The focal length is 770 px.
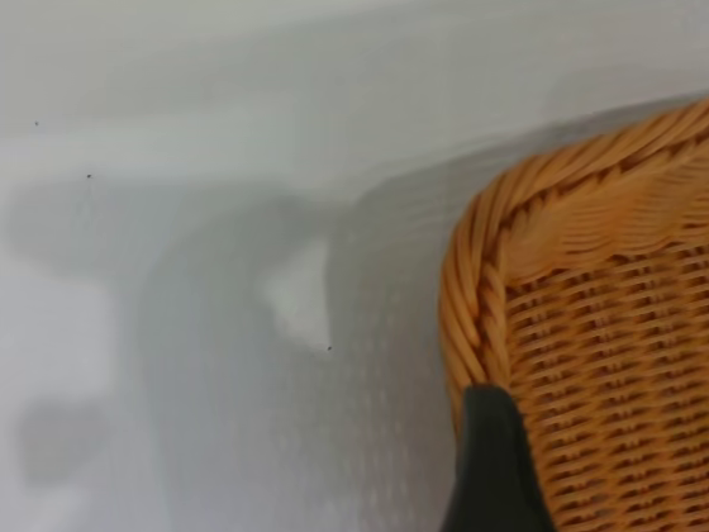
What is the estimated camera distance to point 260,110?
0.262 m

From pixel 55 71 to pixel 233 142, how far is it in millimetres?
59

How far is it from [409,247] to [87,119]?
0.115 metres

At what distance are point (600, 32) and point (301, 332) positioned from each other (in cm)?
16.0

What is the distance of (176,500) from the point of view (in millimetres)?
254

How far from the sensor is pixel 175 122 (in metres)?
0.256

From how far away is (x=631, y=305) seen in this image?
0.905 ft

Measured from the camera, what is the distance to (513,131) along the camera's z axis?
0.285 metres

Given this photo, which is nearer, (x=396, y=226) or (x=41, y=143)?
(x=41, y=143)

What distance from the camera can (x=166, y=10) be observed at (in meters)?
0.256

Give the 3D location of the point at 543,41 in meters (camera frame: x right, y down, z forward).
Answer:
(0.070, -0.083, 0.288)

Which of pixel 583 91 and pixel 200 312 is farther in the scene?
pixel 583 91

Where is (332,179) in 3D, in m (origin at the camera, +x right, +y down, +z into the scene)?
(-0.008, -0.030, 0.268)

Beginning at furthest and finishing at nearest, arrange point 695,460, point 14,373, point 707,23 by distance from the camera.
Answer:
point 707,23 → point 14,373 → point 695,460

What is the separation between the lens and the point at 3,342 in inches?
9.54

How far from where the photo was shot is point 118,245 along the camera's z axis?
25.1cm

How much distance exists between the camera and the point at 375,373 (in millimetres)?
270

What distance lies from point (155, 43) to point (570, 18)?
0.496ft

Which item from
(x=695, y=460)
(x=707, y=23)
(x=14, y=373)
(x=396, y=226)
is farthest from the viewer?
(x=707, y=23)

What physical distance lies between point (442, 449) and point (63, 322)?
135mm

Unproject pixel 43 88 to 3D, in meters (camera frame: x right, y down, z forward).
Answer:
(-0.098, -0.056, 0.246)

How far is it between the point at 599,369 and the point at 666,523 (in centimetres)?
19.2

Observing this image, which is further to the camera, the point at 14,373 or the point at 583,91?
the point at 583,91
